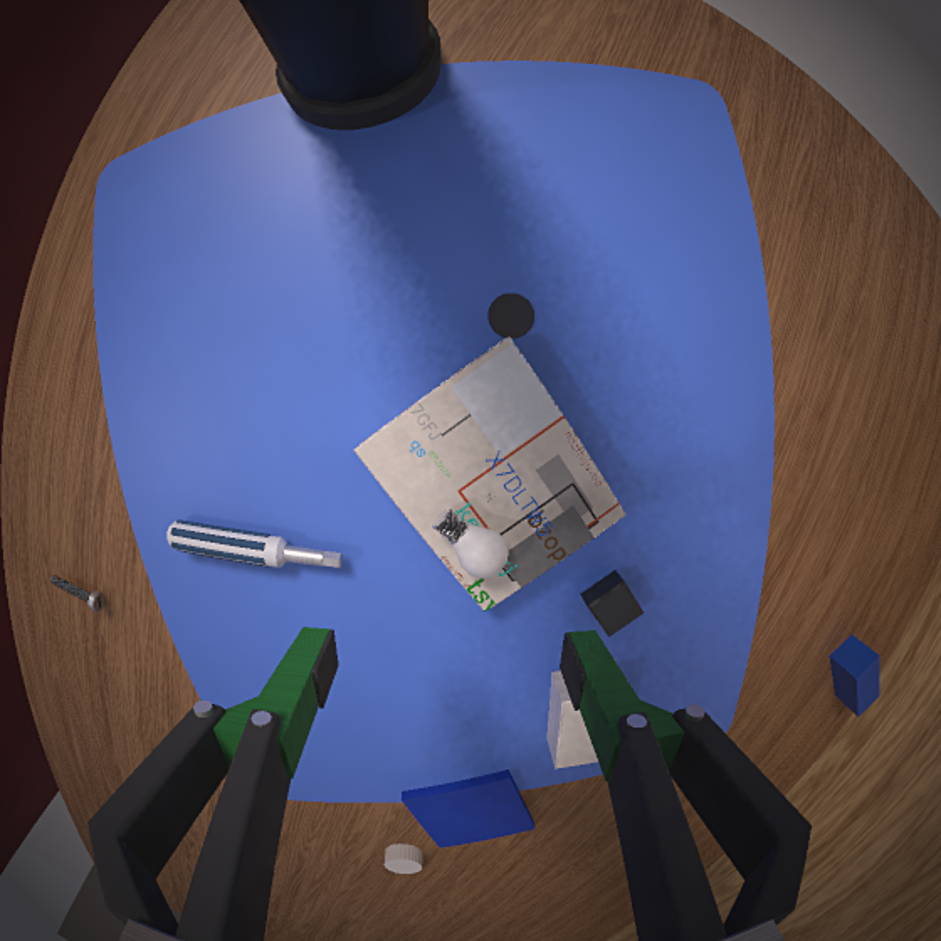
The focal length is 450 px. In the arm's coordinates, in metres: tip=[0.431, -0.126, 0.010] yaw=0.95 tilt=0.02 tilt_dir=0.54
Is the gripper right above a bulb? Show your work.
Bulb: at (473, 545)
Spot straight below the gripper: (447, 541)
Error right in the image: about 0.012 m
Error up in the image: about 0.006 m
Image right, in the arm's axes = (cos(yaw), sin(yaw)) = (cos(0.95), sin(0.95)) = (0.582, 0.813)
Image up, in the arm's axes = (-sin(yaw), cos(yaw)) = (-0.813, 0.582)
Move = error right * image right + error up * image up = 0.012 * (0.582, 0.813) + 0.006 * (-0.813, 0.582) = (0.002, 0.013) m
New position = tip + move = (0.431, -0.126) + (0.002, 0.013) = (0.433, -0.113) m
Distance to move = sqrt(0.002^2 + 0.013^2) = 0.013 m
Lined up (within 0.02 m)? 0.013 < 0.02, so yes
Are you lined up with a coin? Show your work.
Coin: at (511, 315)
Spot straight below the gripper: (447, 541)
Error right in the image: about 0.030 m
Error up in the image: about 0.109 m
Image right, in the arm's axes = (cos(yaw), sin(yaw)) = (cos(0.95), sin(0.95)) = (0.582, 0.813)
Image up, in the arm's axes = (-sin(yaw), cos(yaw)) = (-0.813, 0.582)
Move = error right * image right + error up * image up = 0.030 * (0.582, 0.813) + 0.109 * (-0.813, 0.582) = (-0.071, 0.088) m
New position = tip + move = (0.431, -0.126) + (-0.071, 0.088) = (0.360, -0.038) m
Distance to move = sqrt((-0.071)^2 + 0.088^2) = 0.113 m
Lined up (within 0.02 m)? 0.113 >= 0.02, so no
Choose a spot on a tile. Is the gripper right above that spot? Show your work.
Tile: at (469, 809)
Spot straight below the gripper: (447, 541)
Error right in the image: about 0.016 m
Error up in the image: about -0.238 m
Image right, in the arm's axes = (cos(yaw), sin(yaw)) = (cos(0.95), sin(0.95)) = (0.582, 0.813)
Image up, in the arm's axes = (-sin(yaw), cos(yaw)) = (-0.813, 0.582)
Move = error right * image right + error up * image up = 0.016 * (0.582, 0.813) + (-0.238) * (-0.813, 0.582) = (0.203, -0.126) m
New position = tip + move = (0.431, -0.126) + (0.203, -0.126) = (0.634, -0.252) m
Distance to move = sqrt(0.203^2 + (-0.126)^2) = 0.239 m
Lined up (within 0.02 m)? 0.239 >= 0.02, so no
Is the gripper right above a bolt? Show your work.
Bolt: at (81, 592)
Spot straight below the gripper: (447, 541)
Error right in the image: about -0.262 m
Error up in the image: about -0.060 m
Image right, in the arm's axes = (cos(yaw), sin(yaw)) = (cos(0.95), sin(0.95)) = (0.582, 0.813)
Image up, in the arm's axes = (-sin(yaw), cos(yaw)) = (-0.813, 0.582)
Move = error right * image right + error up * image up = -0.262 * (0.582, 0.813) + (-0.060) * (-0.813, 0.582) = (-0.104, -0.248) m
New position = tip + move = (0.431, -0.126) + (-0.104, -0.248) = (0.327, -0.374) m
Distance to move = sqrt((-0.104)^2 + (-0.248)^2) = 0.269 m
Lined up (within 0.02 m)? 0.269 >= 0.02, so no
